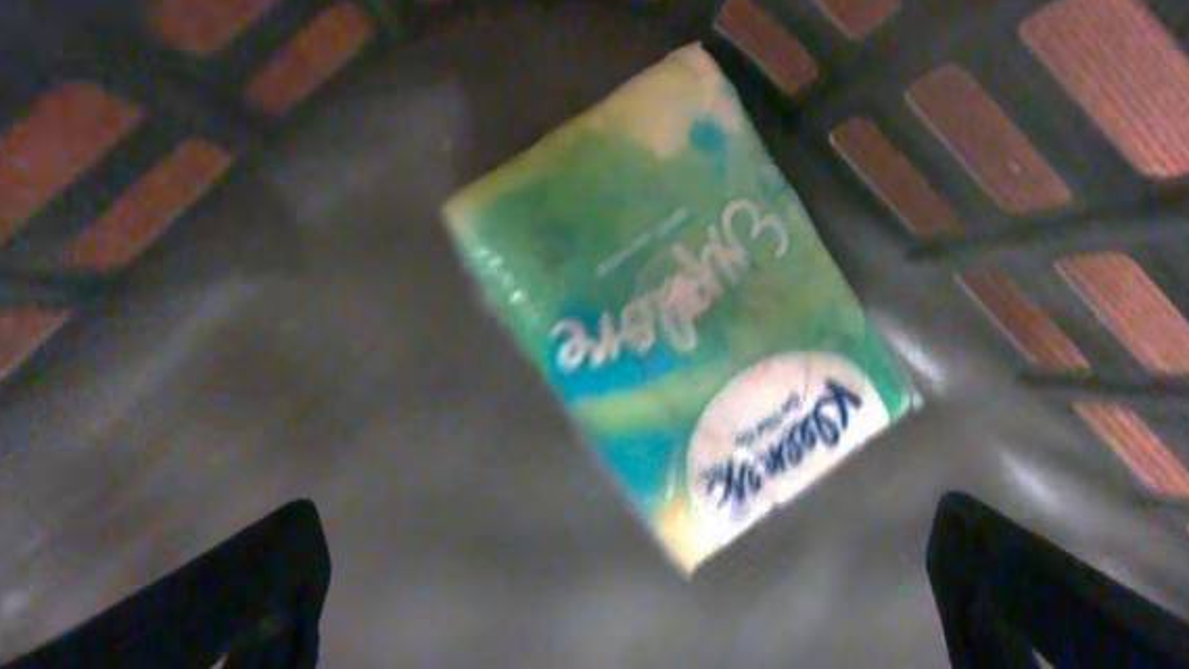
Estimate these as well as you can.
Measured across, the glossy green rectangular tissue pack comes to 1.9 in.
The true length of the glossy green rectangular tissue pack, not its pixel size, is 2.8 in.
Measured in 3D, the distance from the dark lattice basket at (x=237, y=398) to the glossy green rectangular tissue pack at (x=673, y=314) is 3.3 in.
